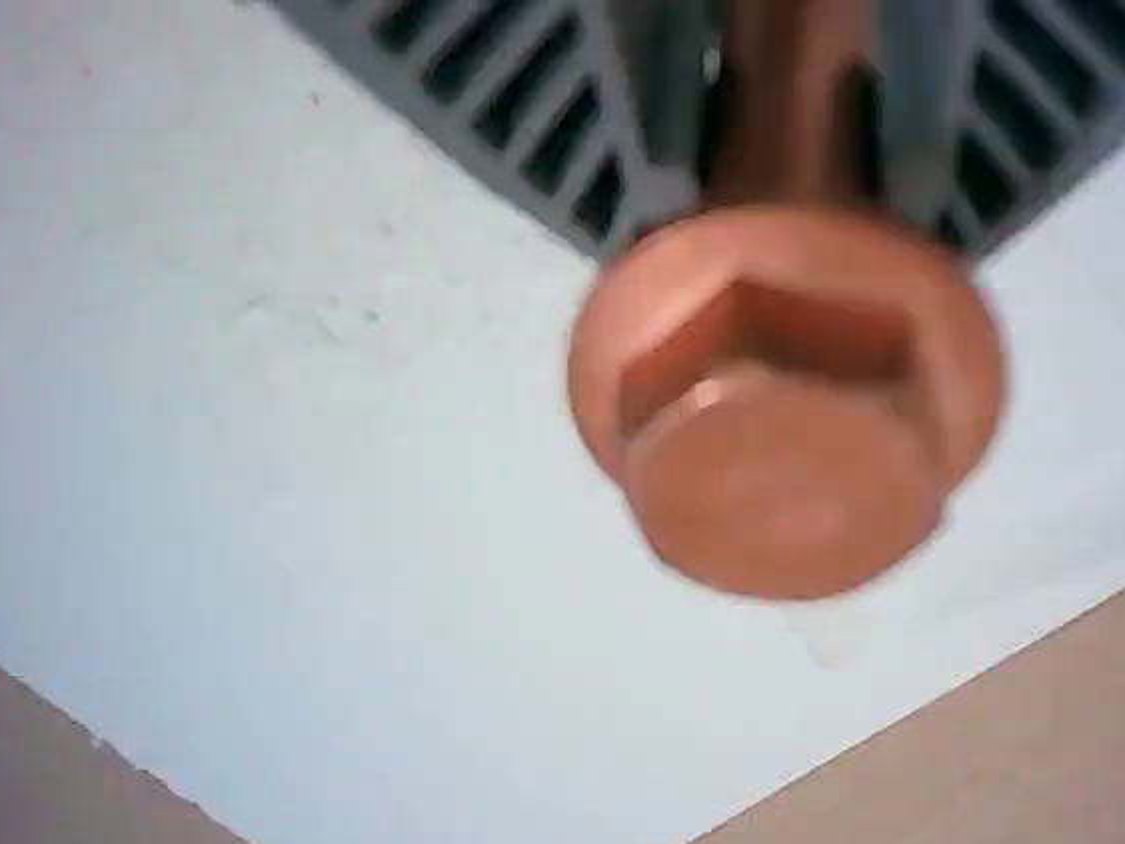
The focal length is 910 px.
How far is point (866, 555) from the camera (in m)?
0.07
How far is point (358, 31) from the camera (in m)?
0.07
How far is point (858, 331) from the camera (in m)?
0.07
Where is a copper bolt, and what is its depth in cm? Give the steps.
Location: (788, 371)
Edge pixels: (570, 383), (928, 240)
Size in the image = √((928 − 570)² + (383 − 240)²) = 386 px
Actual size ≈ 3.1 cm
Distance from the camera = focal length × actual size ÷ size in the image = 910 × 3.1 ÷ 386 = 7.3 cm
